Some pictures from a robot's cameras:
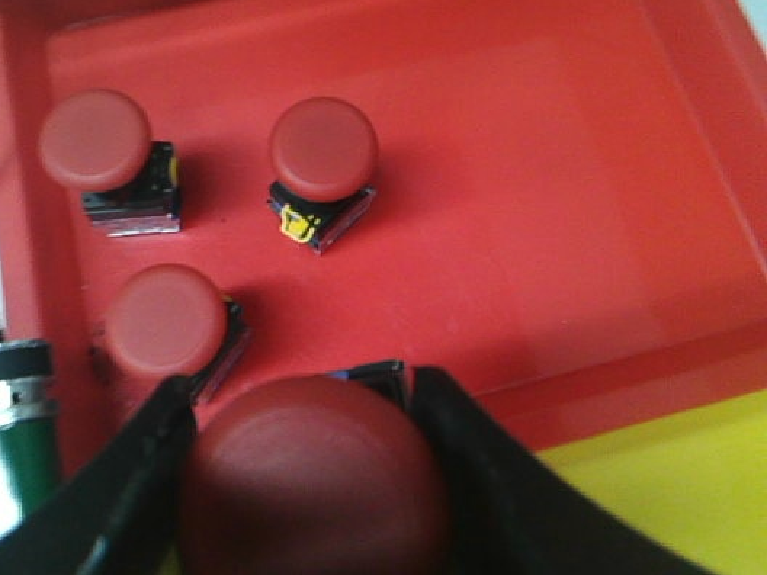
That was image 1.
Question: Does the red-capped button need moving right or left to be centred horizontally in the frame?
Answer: Right

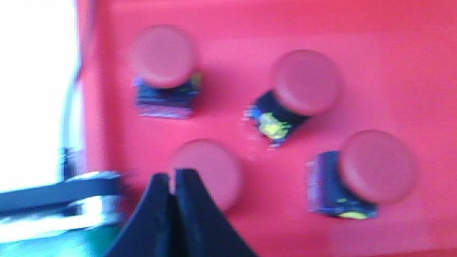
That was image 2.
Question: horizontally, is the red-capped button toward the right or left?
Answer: Right

